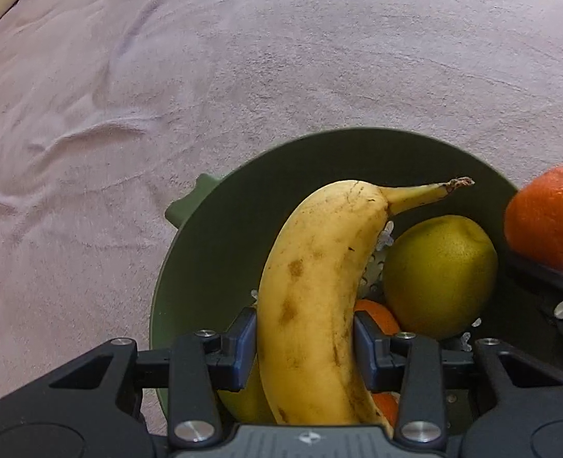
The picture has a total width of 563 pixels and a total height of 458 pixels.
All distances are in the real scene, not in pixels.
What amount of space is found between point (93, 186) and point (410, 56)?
0.304m

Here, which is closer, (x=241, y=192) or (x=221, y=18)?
(x=241, y=192)

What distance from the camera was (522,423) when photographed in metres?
0.055

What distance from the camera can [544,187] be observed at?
0.397 feet

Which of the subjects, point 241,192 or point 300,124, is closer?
point 241,192

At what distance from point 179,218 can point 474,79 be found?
10.85 inches

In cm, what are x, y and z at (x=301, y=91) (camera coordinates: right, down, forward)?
(1.6, -11.6, 31.3)

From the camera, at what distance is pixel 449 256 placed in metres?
0.172

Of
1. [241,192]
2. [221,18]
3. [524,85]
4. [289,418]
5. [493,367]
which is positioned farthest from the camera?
[221,18]

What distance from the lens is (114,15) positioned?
0.441m

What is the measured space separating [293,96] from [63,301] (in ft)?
0.818

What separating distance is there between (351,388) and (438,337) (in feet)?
0.279

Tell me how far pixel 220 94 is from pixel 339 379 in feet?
0.905

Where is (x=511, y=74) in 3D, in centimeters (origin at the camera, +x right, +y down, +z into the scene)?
(21.1, -14.5, 29.3)

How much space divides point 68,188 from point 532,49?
47.0cm

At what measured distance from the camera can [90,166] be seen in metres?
0.316

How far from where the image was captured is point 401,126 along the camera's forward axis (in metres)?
0.282

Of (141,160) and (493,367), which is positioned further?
(141,160)

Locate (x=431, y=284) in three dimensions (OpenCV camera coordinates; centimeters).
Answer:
(7.1, 2.6, 17.3)

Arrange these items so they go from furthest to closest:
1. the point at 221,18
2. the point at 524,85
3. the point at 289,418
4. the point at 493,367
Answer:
the point at 221,18 → the point at 524,85 → the point at 289,418 → the point at 493,367

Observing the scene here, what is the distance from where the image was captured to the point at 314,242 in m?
0.142

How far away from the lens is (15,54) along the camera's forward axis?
468 mm

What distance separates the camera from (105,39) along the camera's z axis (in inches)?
16.29
